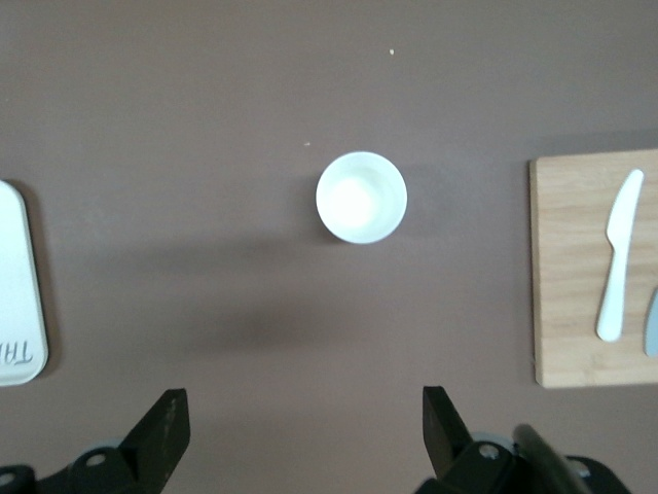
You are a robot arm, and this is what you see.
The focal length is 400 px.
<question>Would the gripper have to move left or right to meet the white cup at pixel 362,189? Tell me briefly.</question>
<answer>I'd say right.</answer>
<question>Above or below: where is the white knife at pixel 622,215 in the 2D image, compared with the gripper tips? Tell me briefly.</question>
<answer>In the 2D image, the white knife at pixel 622,215 is above the gripper tips.</answer>
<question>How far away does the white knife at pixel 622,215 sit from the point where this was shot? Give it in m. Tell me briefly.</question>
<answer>Estimated at 0.393 m.</answer>
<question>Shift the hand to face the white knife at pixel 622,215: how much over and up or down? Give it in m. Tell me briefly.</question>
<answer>0.303 m right and 0.066 m up to line up with the white knife at pixel 622,215.</answer>
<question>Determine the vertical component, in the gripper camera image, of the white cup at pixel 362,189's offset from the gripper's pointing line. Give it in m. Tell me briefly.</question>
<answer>Nudge it 0.091 m up.</answer>
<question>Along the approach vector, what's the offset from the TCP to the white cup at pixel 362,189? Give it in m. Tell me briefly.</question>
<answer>About 0.250 m along the axis.</answer>
